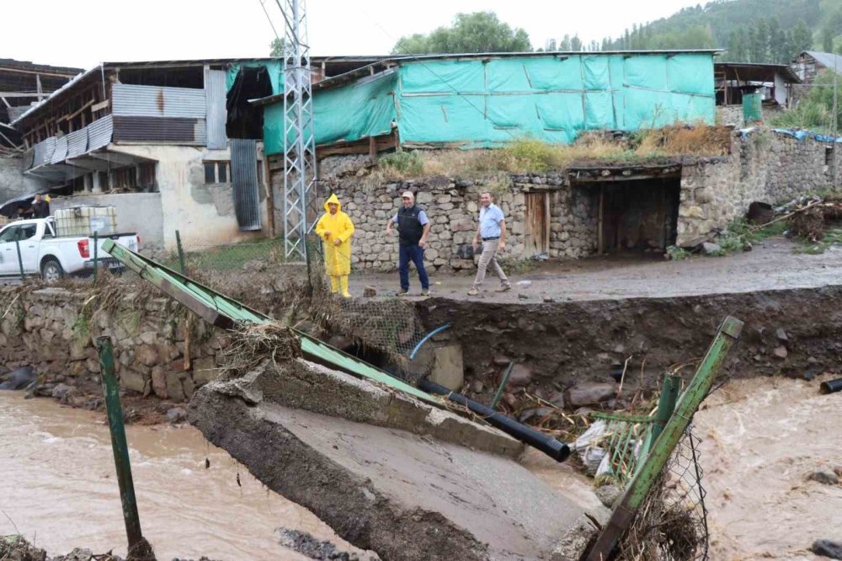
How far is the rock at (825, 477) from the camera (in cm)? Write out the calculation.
Endpoints: (806, 475), (840, 481)
Real span: about 34.0 cm
Span in pixels = sqrt((840 - 806)^2 + (481 - 475)^2) = 35 px
Focal length: about 670 px
Distance = focal length * real span / span in pixels = 670 * 34.0 / 35 = 650.9 cm
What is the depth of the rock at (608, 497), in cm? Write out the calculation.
Endpoints: (595, 488), (616, 505)
Real span: about 21.8 cm
Span in pixels = sqrt((616 - 595)^2 + (505 - 488)^2) = 27 px
Distance = focal length * real span / span in pixels = 670 * 21.8 / 27 = 541.0 cm
